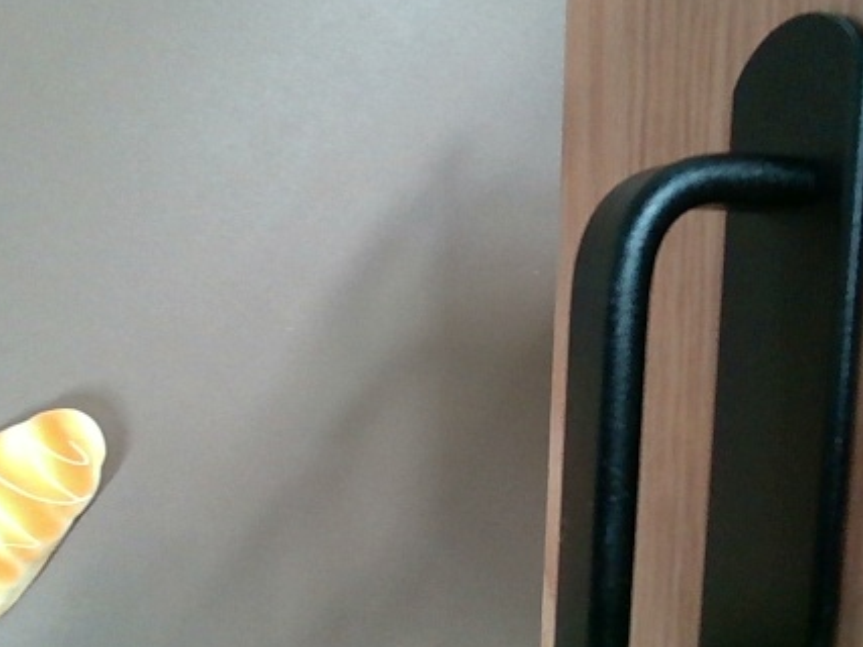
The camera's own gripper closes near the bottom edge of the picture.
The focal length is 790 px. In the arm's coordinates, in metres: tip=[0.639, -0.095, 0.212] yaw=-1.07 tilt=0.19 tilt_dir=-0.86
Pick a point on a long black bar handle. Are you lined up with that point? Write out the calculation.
Long black bar handle: at (625, 488)
Spot straight below the gripper: (291, 438)
Gap right in the image ≈ 0.033 m
Gap up in the image ≈ 0.044 m, ignoring height (the point only appears below the landing spot because of the viewpoint)
Image right, in the arm's axes = (cos(yaw), sin(yaw)) = (cos(-1.07), sin(-1.07)) = (0.480, -0.877)
Image up, in the arm's axes = (-sin(yaw), cos(yaw)) = (0.877, 0.480)
Move = gap right × image right + gap up × image up = 0.033 × (0.480, -0.877) + 0.044 × (0.877, 0.480) = (0.054, -0.008) m
New position = tip + move = (0.639, -0.095) + (0.054, -0.008) = (0.693, -0.103) m
Distance to move = √(0.054² + (-0.008)²) = 0.055 m
Lined up (within 0.02 m)? 0.055 ≥ 0.02, so no
